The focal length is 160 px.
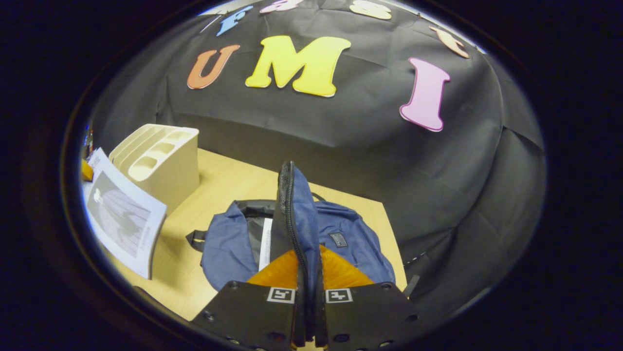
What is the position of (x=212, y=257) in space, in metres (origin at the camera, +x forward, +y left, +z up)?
(0.234, 0.179, -0.142)

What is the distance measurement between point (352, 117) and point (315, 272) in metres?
0.50

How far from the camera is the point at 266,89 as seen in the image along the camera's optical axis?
18.54 inches

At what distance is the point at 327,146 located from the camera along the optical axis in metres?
0.53

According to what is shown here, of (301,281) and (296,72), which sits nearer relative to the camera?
(301,281)

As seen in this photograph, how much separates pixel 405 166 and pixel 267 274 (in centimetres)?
56.8

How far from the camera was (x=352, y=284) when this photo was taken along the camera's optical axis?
0.258ft

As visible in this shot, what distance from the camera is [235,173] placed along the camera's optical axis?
1.845 feet

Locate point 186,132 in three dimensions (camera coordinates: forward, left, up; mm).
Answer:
(343, 367, 196)

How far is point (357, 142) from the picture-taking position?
494 mm

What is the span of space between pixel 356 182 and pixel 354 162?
0.319 feet

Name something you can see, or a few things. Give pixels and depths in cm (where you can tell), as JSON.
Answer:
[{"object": "bookshelf", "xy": [157, 161]}, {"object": "schoolbag", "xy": [340, 239], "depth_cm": 35.0}, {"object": "counter", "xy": [229, 180], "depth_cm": 51.6}]

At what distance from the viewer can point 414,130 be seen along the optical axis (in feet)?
1.34

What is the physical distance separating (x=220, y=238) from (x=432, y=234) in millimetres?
825

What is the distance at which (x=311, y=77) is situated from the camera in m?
0.42

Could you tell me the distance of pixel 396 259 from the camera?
0.38 m

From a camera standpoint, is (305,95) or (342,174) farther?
(342,174)
